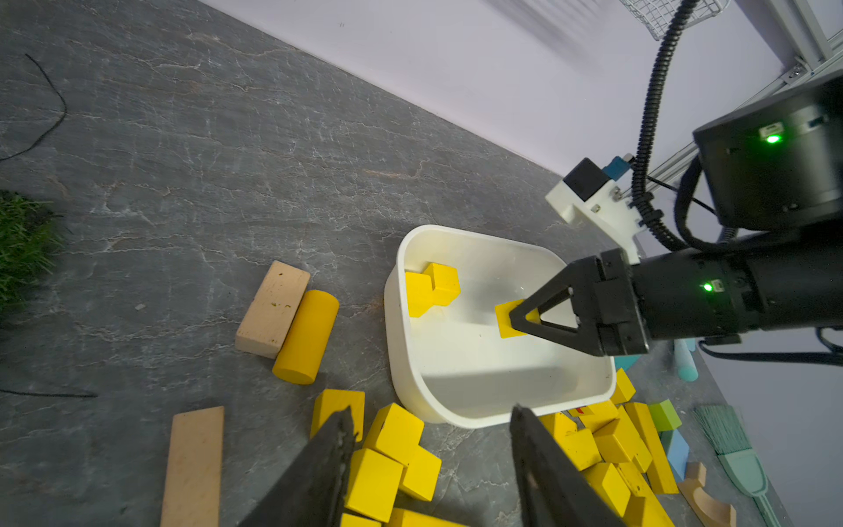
**Question:** what's the forward distance to the yellow cylinder near x=306, y=336 from the fingertips along the approach axis
Use a full sentence.
**Answer:** Looking down the gripper's axis, the fingertips are behind the yellow cylinder near x=306, y=336 by 0.106 meters.

**Question:** is the yellow cylinder near x=306, y=336 more right than the gripper fingers
Reply YES or NO.
**Answer:** NO

